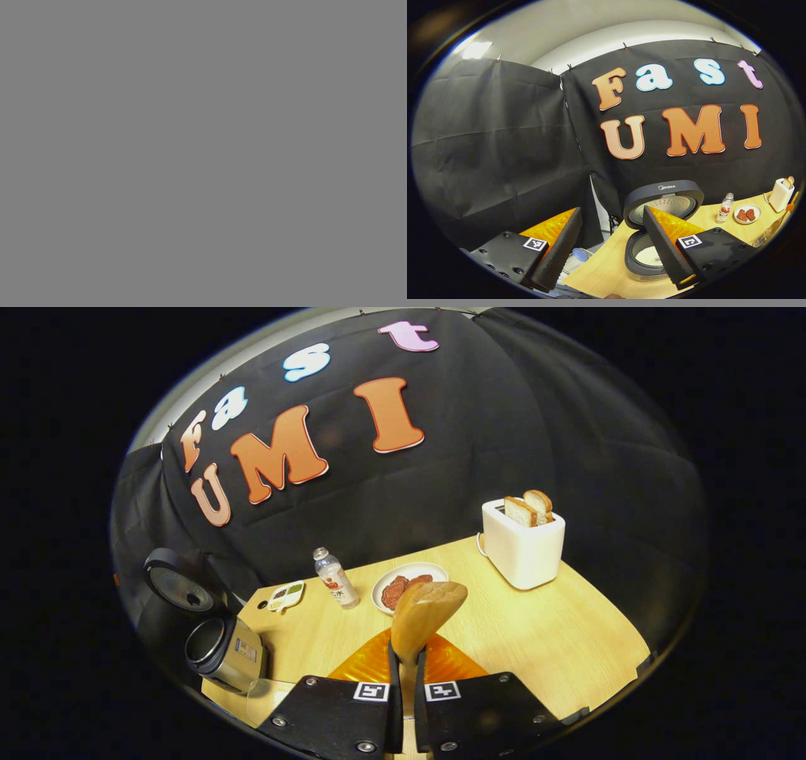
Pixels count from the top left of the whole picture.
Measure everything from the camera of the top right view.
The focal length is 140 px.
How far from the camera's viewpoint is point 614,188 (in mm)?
1129

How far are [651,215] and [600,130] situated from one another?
0.93 m

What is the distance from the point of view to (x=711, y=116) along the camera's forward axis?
55.6 centimetres

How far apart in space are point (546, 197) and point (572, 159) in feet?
1.34

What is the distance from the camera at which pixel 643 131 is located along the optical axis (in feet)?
2.66

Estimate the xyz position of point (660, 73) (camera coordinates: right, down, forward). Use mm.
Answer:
(339, -542, 658)

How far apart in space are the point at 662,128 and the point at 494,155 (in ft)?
3.05

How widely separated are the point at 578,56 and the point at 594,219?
5.989 ft

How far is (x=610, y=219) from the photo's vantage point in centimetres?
118.1

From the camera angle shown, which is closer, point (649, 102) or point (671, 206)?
point (671, 206)

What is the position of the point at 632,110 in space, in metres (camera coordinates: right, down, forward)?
(0.169, -0.289, 0.824)

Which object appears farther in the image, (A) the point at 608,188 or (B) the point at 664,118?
(A) the point at 608,188

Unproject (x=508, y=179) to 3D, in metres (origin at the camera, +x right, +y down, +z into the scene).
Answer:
(-0.485, 0.169, 0.506)

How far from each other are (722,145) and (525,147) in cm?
112.4

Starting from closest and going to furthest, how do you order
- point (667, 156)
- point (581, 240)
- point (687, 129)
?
1. point (687, 129)
2. point (667, 156)
3. point (581, 240)

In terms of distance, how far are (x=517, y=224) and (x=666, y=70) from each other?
1311 millimetres

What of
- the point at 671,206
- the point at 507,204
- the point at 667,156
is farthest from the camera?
the point at 667,156

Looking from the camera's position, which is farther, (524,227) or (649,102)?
(649,102)

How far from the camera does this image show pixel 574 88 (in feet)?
3.42

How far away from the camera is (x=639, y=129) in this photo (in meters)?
0.82

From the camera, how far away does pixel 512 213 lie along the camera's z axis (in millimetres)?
467

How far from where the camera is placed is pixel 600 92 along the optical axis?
2.992 feet

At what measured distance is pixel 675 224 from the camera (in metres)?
0.09
